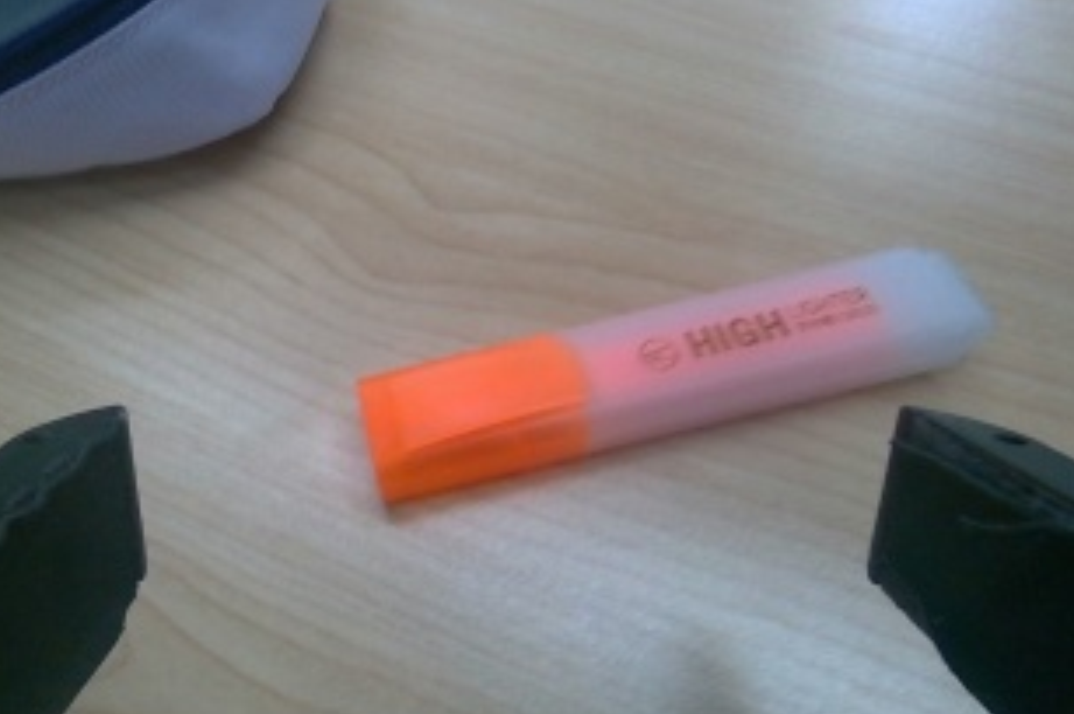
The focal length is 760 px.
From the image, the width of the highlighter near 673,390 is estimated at 2 centimeters.
